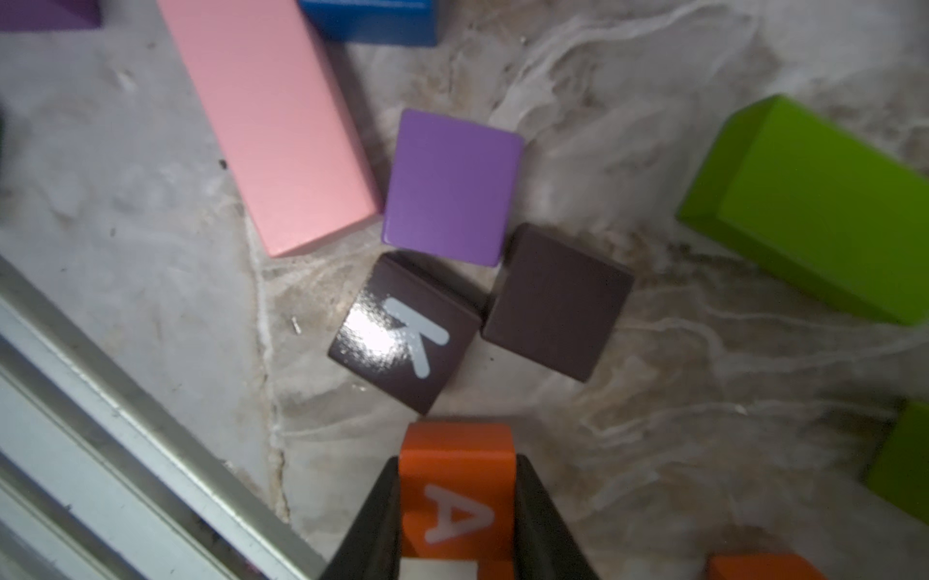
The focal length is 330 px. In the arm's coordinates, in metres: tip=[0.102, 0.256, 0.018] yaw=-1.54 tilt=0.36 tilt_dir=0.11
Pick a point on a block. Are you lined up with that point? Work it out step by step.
Block: at (457, 513)
Going straight down, the gripper lands at: (460, 474)
Offset right in the image ≈ 0.000 m
Offset up in the image ≈ -0.001 m
Image right, in the arm's axes = (cos(yaw), sin(yaw)) = (cos(-1.54), sin(-1.54)) = (0.031, -1.000)
Image up, in the arm's axes = (-sin(yaw), cos(yaw)) = (1.000, 0.031)
Move = offset right × image right + offset up × image up = 0.000 × (0.031, -1.000) + (-0.001) × (1.000, 0.031) = (-0.001, 0.000) m
Goal = tip + move = (0.102, 0.256) + (-0.001, 0.000) = (0.101, 0.256) m
Length of the move = √((-0.001)² + 0.000²) = 0.001 m
Lined up (within 0.02 m)? 0.001 < 0.02, so yes
